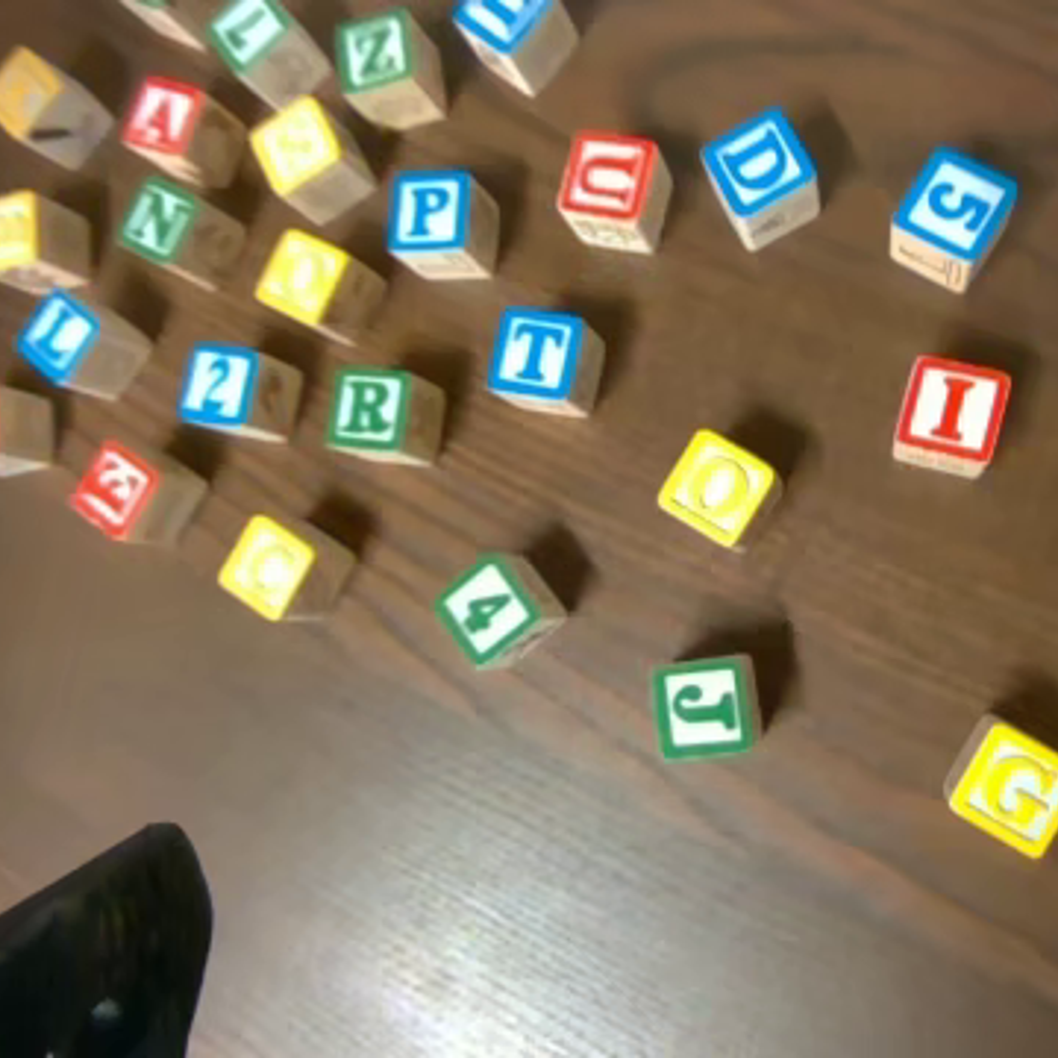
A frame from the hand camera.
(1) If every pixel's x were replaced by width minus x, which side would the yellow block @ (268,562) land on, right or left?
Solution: right
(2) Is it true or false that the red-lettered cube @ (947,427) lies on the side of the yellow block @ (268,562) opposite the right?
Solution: false
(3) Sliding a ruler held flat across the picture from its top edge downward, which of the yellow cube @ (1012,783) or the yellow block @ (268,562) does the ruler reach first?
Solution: the yellow block
